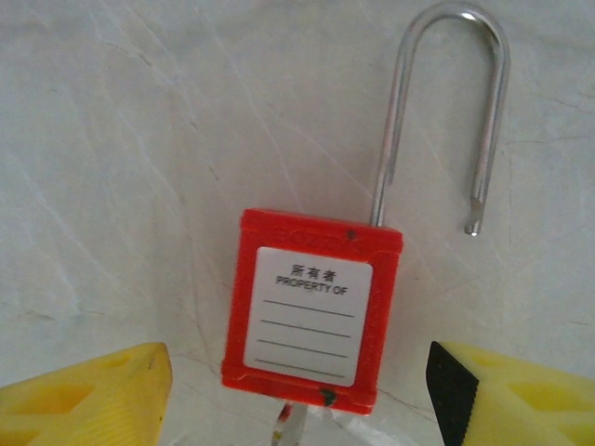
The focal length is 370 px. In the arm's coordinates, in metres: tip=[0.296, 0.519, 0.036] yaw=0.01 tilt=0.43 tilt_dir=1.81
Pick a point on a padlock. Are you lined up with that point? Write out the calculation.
Padlock: pixel (312, 288)
Where the gripper would land: (298, 361)
Offset right in the image ≈ 0.004 m
Offset up in the image ≈ 0.020 m
Image right, in the arm's axes = (cos(yaw), sin(yaw)) = (cos(0.01), sin(0.01)) = (1.000, 0.010)
Image up, in the arm's axes = (-sin(yaw), cos(yaw)) = (-0.010, 1.000)
Move = offset right × image right + offset up × image up = 0.004 × (1.000, 0.010) + 0.020 × (-0.010, 1.000) = (0.004, 0.020) m
Goal = tip + move = (0.296, 0.519) + (0.004, 0.020) = (0.300, 0.539) m
Distance to move = √(0.004² + 0.020²) = 0.02040 m
Lined up (within 0.02 m)? 0.02040 ≥ 0.02, so no
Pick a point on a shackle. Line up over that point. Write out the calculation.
Shackle: pixel (393, 132)
Where the gripper would land: (298, 361)
Offset right in the image ≈ 0.026 m
Offset up in the image ≈ 0.060 m
Image right, in the arm's axes = (cos(yaw), sin(yaw)) = (cos(0.01), sin(0.01)) = (1.000, 0.010)
Image up, in the arm's axes = (-sin(yaw), cos(yaw)) = (-0.010, 1.000)
Move = offset right × image right + offset up × image up = 0.026 × (1.000, 0.010) + 0.060 × (-0.010, 1.000) = (0.025, 0.060) m
Goal = tip + move = (0.296, 0.519) + (0.025, 0.060) = (0.321, 0.579) m
Distance to move = √(0.025² + 0.060²) = 0.065 m
Already lined up (within 0.02 m)? 0.065 ≥ 0.02, so no
